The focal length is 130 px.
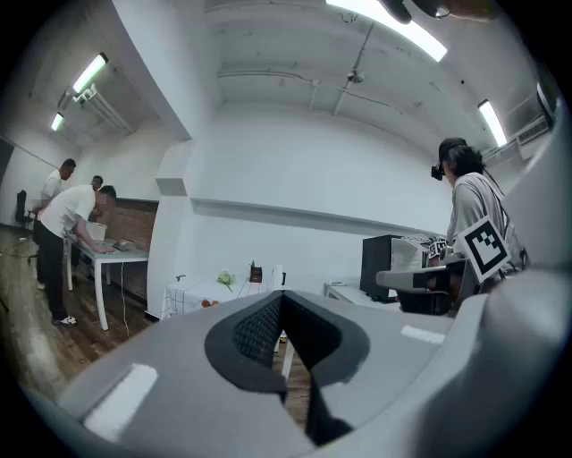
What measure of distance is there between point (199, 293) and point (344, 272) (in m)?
1.367

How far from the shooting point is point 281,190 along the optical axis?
4.311 feet

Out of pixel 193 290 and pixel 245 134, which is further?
pixel 245 134

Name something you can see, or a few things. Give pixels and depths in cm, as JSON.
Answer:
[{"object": "flower", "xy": [226, 279], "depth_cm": 89.5}]

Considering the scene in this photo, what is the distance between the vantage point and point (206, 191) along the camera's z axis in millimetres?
1265

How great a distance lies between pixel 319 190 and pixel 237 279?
1166 mm

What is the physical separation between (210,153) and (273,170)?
78.5 centimetres

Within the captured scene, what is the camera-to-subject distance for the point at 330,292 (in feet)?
4.055

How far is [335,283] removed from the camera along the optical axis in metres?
1.303

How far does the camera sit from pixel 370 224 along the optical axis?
1480 millimetres

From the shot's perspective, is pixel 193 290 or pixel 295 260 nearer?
pixel 193 290

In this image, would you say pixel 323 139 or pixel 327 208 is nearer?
pixel 327 208

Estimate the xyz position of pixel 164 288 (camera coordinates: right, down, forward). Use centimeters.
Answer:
(-123.3, 63.3, 104.7)

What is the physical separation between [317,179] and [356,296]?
116.7 centimetres

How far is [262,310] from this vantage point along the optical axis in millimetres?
77

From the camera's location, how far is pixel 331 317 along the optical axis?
0.214 ft

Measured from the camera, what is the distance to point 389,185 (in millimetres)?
1449

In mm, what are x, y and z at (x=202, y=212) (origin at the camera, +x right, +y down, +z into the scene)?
(-913, -168, 1381)
